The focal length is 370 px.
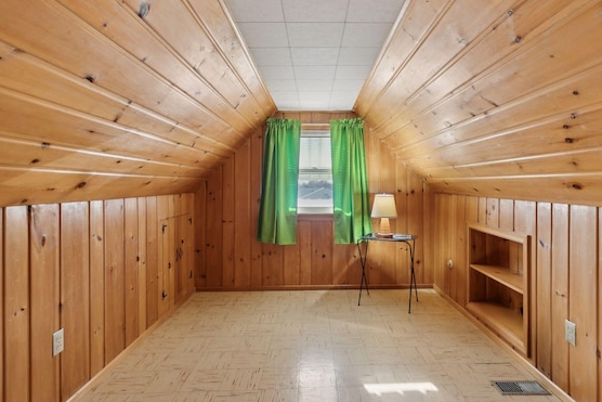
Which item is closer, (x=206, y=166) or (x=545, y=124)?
(x=545, y=124)

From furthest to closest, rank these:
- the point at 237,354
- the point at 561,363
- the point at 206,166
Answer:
1. the point at 206,166
2. the point at 237,354
3. the point at 561,363

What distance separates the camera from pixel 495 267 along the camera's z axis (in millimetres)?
3215

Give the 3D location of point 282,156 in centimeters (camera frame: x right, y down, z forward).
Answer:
(-20, -49, 407)

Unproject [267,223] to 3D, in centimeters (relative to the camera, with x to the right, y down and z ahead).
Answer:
(-36, 25, 409)

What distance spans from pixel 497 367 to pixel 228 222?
9.52 ft

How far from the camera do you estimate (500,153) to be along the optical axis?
2073 millimetres

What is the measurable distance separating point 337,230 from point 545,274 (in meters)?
2.18

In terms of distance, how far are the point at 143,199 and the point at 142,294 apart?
0.74m

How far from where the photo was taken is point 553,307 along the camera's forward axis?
6.95 feet

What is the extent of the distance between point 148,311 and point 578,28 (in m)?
3.21

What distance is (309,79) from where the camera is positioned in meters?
2.96

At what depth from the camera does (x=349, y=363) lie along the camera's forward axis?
246 cm

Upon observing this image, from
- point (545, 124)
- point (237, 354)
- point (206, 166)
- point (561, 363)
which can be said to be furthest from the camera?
point (206, 166)

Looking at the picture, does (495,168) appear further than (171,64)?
Yes

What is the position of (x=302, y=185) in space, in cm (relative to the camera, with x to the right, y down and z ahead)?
(2, -18, 434)

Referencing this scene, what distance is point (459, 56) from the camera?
1608 mm

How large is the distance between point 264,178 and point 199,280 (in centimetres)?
136

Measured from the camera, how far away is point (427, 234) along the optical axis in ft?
13.7

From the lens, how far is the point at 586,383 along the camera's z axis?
6.03ft

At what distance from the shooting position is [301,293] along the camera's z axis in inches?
162

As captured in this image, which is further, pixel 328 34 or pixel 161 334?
pixel 161 334

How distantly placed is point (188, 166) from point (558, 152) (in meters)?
2.63
